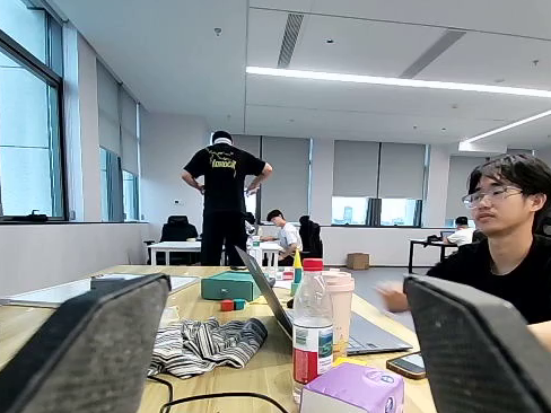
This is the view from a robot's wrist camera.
lens-to-point at column 549, row 192 distance:
85.1 centimetres
camera depth of the point at column 352, row 388:
38.9 centimetres
range to the point at column 140, row 315:
7.8 centimetres
more distant of the point at column 447, row 368 / the point at column 38, row 307:
the point at column 38, row 307
depth reading for the point at column 189, row 333:
63.1 centimetres
est. distance the point at column 549, row 192 to the point at column 140, row 315:
104.8 centimetres
distance camera to the point at column 207, row 295:
99.3 centimetres
